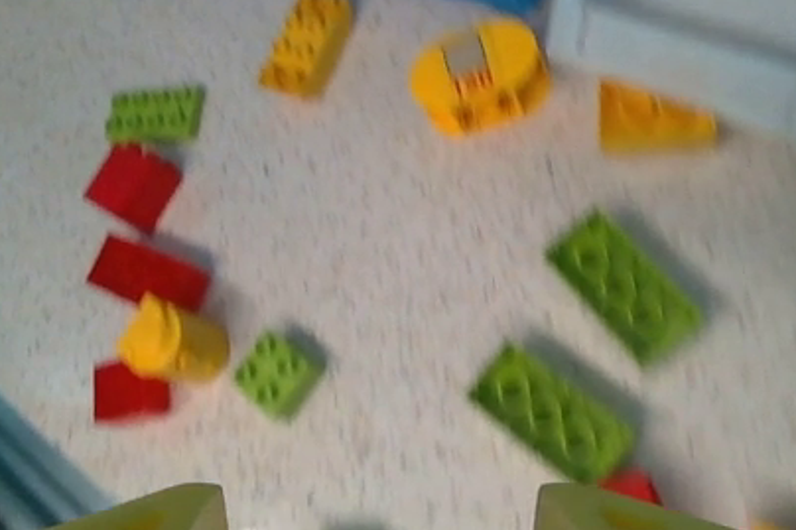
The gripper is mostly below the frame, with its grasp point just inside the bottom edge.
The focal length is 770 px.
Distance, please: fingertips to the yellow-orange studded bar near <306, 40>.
Roughly 359 mm.
